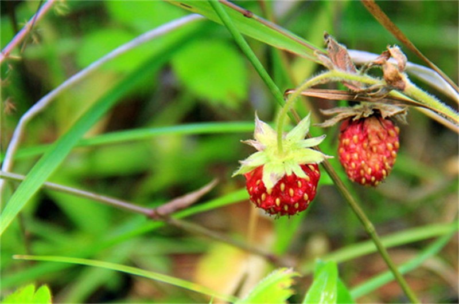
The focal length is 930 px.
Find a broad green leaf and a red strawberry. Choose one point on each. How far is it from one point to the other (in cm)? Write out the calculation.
Broad green leaf: at (213, 71), depth: about 26.2 cm
Red strawberry: at (282, 169), depth: about 15.9 cm
Difference across the image: about 2.9 cm
Depth difference = 26.2 - 15.9 = 10.3 cm
Total distance = sqrt(difference across the image^2 + depth difference^2) = sqrt(2.9^2 + 10.3^2) = 10.7 cm
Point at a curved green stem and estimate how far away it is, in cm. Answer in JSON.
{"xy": [311, 83], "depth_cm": 15.3}
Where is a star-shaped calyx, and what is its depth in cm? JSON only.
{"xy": [288, 154], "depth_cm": 16.1}
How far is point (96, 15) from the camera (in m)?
0.30
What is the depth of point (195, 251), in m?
0.27
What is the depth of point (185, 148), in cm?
29.0
